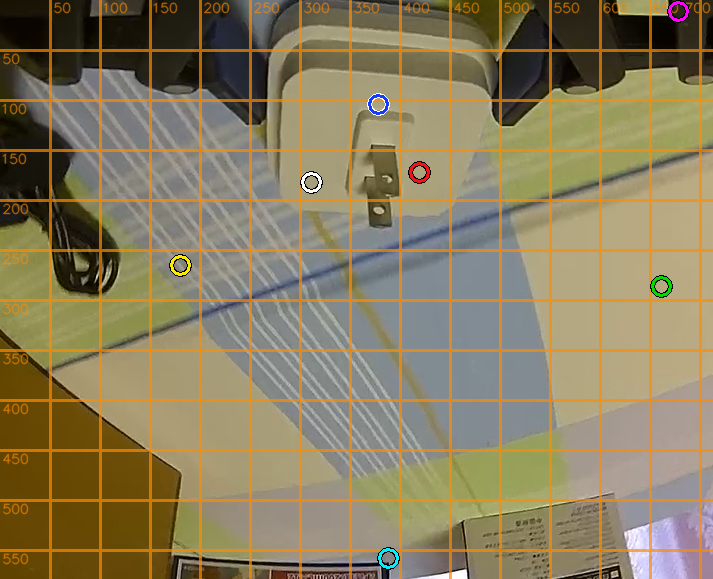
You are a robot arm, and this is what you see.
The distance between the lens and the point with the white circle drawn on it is 0.146 meters.
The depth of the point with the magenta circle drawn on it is 0.062 meters.
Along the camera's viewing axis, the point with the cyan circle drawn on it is 0.493 meters out.
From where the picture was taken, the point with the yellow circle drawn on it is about 0.222 meters away.
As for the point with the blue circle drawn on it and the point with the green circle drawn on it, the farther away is the point with the green circle drawn on it.
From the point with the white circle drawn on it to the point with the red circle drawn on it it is 0.029 meters.
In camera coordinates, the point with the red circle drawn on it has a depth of 0.142 meters.
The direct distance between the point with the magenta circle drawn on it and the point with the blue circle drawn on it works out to 0.077 meters.
